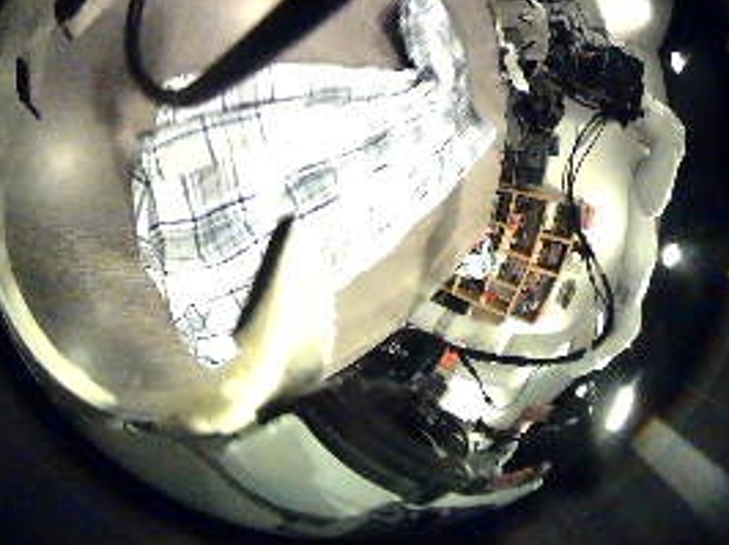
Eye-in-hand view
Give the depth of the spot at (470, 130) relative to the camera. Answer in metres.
0.283 metres
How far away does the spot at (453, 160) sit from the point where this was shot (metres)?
0.264 metres
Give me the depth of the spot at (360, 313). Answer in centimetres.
34.1 centimetres
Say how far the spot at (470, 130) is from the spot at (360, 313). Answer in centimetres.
35.7 centimetres
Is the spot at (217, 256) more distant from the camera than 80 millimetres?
Yes
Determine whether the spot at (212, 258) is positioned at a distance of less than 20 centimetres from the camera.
Yes
